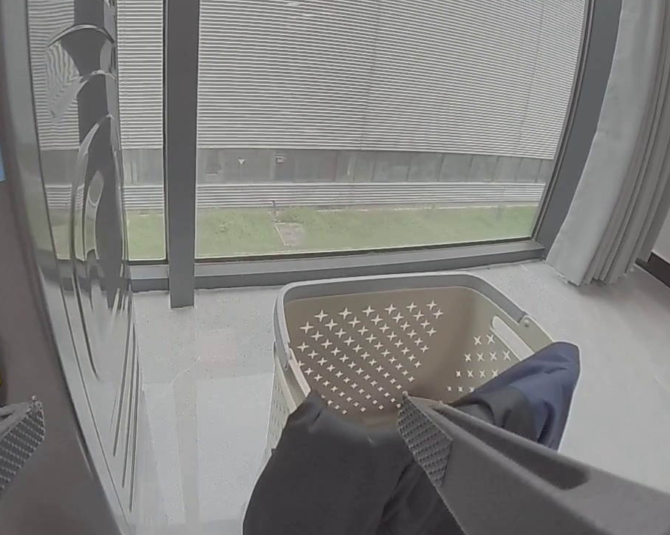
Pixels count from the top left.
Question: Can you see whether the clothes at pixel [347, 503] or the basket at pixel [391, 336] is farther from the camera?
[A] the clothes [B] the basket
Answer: [B] the basket

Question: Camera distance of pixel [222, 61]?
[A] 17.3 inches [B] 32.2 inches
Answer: [B] 32.2 inches

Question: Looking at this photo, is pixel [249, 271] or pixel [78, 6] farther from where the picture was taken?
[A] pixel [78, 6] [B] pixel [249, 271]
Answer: [B] pixel [249, 271]

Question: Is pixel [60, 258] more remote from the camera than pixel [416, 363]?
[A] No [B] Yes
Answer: [A] No

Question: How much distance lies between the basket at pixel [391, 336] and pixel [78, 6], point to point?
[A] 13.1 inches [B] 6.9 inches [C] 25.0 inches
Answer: [C] 25.0 inches

